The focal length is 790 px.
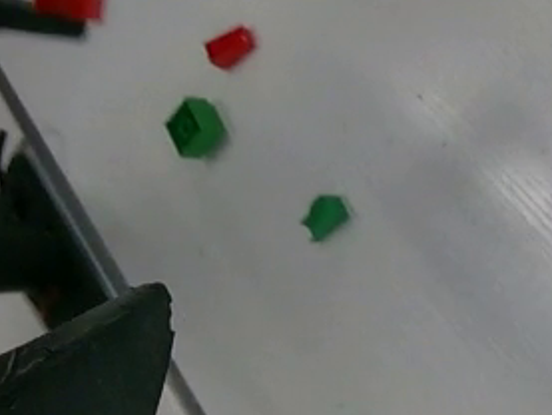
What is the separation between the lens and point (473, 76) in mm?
431

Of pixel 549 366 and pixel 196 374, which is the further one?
pixel 196 374

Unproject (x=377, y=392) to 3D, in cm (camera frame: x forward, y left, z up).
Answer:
(48.0, -6.3, -11.4)

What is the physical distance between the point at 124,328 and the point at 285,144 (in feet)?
1.341

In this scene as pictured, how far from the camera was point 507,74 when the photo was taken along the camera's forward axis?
1.365 feet

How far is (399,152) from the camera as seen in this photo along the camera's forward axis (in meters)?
0.468

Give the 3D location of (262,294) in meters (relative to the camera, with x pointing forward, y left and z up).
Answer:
(0.552, 0.008, -0.060)

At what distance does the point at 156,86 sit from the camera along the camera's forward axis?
2.088ft

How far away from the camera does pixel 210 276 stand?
591 mm

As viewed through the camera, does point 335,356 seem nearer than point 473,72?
No

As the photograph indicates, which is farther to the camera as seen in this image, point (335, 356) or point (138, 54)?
point (138, 54)

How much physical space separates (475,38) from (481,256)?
12.3 centimetres

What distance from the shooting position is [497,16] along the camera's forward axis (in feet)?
1.379

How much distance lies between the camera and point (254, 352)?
557 millimetres

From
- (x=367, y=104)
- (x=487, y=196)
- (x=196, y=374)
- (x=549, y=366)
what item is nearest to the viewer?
(x=549, y=366)

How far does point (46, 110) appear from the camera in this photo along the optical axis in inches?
29.56

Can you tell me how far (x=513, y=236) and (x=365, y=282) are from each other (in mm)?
108

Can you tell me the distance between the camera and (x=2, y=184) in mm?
766

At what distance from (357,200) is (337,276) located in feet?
0.167

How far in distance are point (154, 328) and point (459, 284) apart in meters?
0.317

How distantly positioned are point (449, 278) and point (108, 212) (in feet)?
1.107

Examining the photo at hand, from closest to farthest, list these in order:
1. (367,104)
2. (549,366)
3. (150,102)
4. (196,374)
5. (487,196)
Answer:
1. (549,366)
2. (487,196)
3. (367,104)
4. (196,374)
5. (150,102)

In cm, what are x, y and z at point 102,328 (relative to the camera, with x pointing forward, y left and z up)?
(12.4, 2.6, -1.8)
